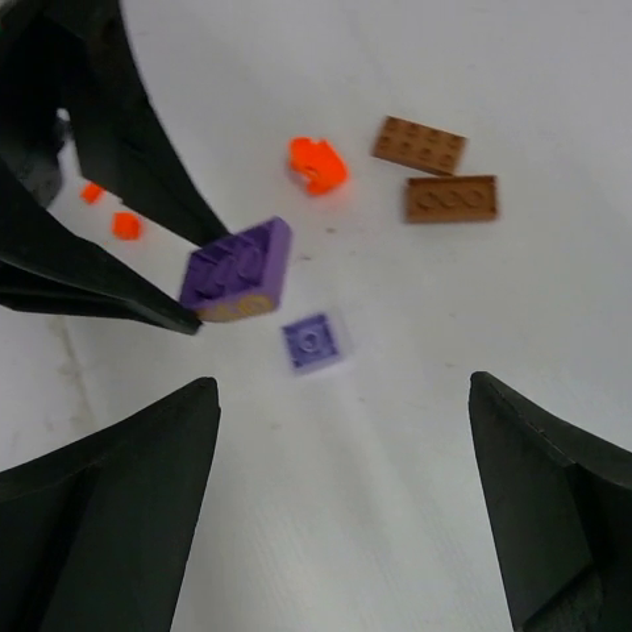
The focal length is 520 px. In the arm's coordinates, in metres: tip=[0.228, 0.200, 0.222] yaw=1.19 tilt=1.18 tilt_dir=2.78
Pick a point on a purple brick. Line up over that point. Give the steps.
Purple brick: at (235, 275)
Going straight down, the gripper lands at: (370, 440)
Error right in the image ≈ -0.051 m
Error up in the image ≈ 0.057 m
Image right, in the arm's axes = (cos(yaw), sin(yaw)) = (cos(1.19), sin(1.19)) = (0.372, 0.928)
Image up, in the arm's axes = (-sin(yaw), cos(yaw)) = (-0.928, 0.372)
Move = error right · image right + error up · image up = -0.051 · (0.372, 0.928) + 0.057 · (-0.928, 0.372) = (-0.072, -0.026) m
New position = tip + move = (0.228, 0.200) + (-0.072, -0.026) = (0.156, 0.174) m
Distance to move = √((-0.072)² + (-0.026)²) = 0.077 m
Lined up before moving (within 0.02 m)? 0.077 ≥ 0.02, so no
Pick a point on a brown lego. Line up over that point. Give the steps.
Brown lego: at (407, 144)
Going straight down, the gripper lands at: (370, 440)
Error right in the image ≈ 0.030 m
Error up in the image ≈ 0.209 m
Image right, in the arm's axes = (cos(yaw), sin(yaw)) = (cos(1.19), sin(1.19)) = (0.372, 0.928)
Image up, in the arm's axes = (-sin(yaw), cos(yaw)) = (-0.928, 0.372)
Move = error right · image right + error up · image up = 0.030 · (0.372, 0.928) + 0.209 · (-0.928, 0.372) = (-0.183, 0.106) m
New position = tip + move = (0.228, 0.200) + (-0.183, 0.106) = (0.045, 0.306) m
Distance to move = √((-0.183)² + 0.106²) = 0.211 m
Lined up before moving (within 0.02 m)? 0.211 ≥ 0.02, so no
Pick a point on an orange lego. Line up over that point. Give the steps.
Orange lego: at (316, 161)
Going straight down, the gripper lands at: (370, 440)
Error right in the image ≈ -0.037 m
Error up in the image ≈ 0.203 m
Image right, in the arm's axes = (cos(yaw), sin(yaw)) = (cos(1.19), sin(1.19)) = (0.372, 0.928)
Image up, in the arm's axes = (-sin(yaw), cos(yaw)) = (-0.928, 0.372)
Move = error right · image right + error up · image up = -0.037 · (0.372, 0.928) + 0.203 · (-0.928, 0.372) = (-0.202, 0.041) m
New position = tip + move = (0.228, 0.200) + (-0.202, 0.041) = (0.026, 0.241) m
Distance to move = √((-0.202)² + 0.041²) = 0.206 m
Lined up before moving (within 0.02 m)? 0.206 ≥ 0.02, so no
